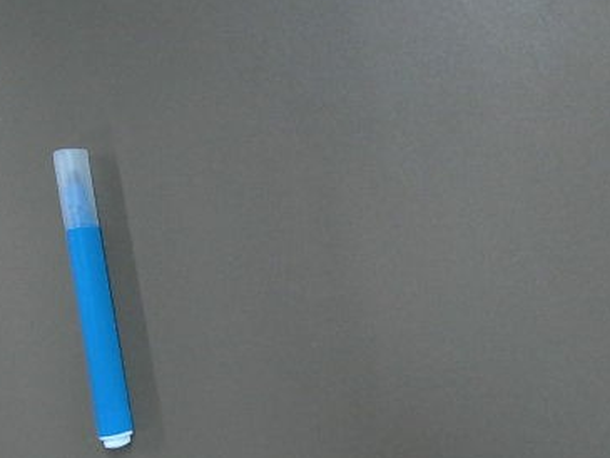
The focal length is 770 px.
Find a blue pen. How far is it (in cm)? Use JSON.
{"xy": [71, 161], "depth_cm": 34.2}
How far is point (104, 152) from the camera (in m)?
0.350
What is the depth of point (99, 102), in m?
0.350
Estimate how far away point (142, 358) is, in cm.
34.8
